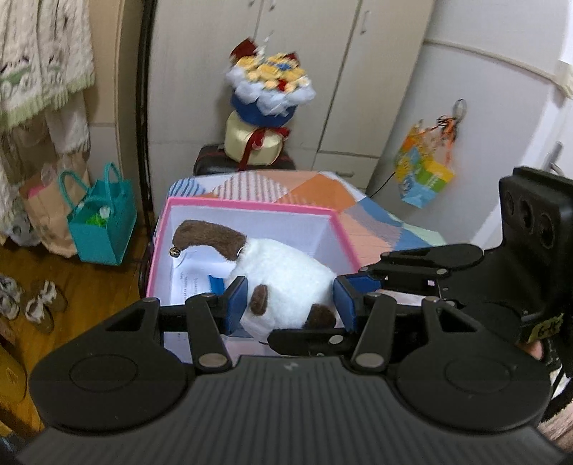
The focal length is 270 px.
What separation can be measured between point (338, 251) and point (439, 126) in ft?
2.55

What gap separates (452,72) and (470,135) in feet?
0.95

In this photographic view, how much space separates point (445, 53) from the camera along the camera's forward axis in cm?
79.5

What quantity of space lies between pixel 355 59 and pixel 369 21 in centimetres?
17.5

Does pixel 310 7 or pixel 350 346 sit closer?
pixel 350 346

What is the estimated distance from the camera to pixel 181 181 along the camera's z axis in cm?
54.0

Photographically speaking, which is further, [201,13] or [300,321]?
[201,13]

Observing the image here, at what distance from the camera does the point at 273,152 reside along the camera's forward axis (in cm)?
83.9

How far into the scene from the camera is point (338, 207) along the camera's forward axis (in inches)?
20.04

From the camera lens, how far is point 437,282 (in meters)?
0.15

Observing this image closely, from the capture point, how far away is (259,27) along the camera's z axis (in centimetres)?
72.3

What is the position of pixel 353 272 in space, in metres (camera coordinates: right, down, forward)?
(0.069, 0.057, 0.279)

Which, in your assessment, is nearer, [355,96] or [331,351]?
[331,351]

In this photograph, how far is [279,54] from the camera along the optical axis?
2.249 feet

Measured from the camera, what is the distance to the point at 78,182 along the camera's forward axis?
0.77 m

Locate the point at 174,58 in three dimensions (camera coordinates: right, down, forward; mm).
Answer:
(-384, -540, 714)

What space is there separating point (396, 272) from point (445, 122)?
0.85 metres
